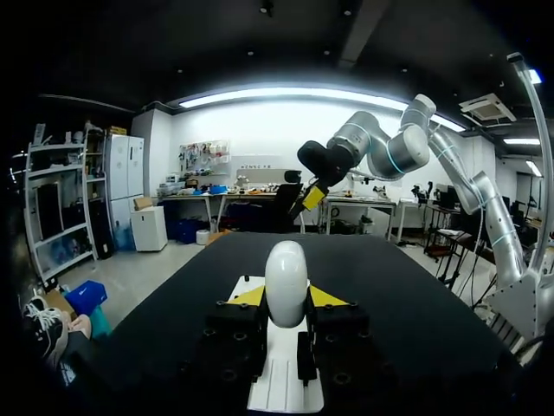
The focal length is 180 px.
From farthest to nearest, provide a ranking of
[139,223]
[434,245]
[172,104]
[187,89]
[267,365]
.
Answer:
[172,104] > [187,89] > [434,245] > [139,223] > [267,365]

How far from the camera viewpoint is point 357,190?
8.933ft

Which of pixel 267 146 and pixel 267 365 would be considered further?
pixel 267 146

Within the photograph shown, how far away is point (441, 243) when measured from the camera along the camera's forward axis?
245.3 centimetres

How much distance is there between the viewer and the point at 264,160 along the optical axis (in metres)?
3.083

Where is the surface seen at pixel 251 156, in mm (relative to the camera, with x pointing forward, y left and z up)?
(3076, 682, 1098)

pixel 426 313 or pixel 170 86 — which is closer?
pixel 426 313

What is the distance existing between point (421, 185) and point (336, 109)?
2.109 meters

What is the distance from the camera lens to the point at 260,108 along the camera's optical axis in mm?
2924

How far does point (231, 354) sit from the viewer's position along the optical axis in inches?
2.00

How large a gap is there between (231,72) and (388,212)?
3.476 meters

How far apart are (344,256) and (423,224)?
350.3 cm

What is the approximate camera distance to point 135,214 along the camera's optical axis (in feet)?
6.210

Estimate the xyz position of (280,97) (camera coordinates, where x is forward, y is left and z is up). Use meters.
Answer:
(2.873, 0.167, 2.249)

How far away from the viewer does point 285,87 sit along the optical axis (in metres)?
2.317

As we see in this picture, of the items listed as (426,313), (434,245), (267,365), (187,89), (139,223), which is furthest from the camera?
(187,89)

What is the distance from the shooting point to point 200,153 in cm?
307.5

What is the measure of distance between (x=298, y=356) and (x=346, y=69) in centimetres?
356.5

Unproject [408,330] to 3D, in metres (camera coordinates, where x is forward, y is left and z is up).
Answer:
(0.220, -0.203, -0.193)

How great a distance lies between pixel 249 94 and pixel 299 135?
114.4 centimetres

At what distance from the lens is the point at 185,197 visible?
2671 millimetres

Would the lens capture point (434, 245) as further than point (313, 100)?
No

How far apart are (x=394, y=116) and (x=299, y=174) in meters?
2.547
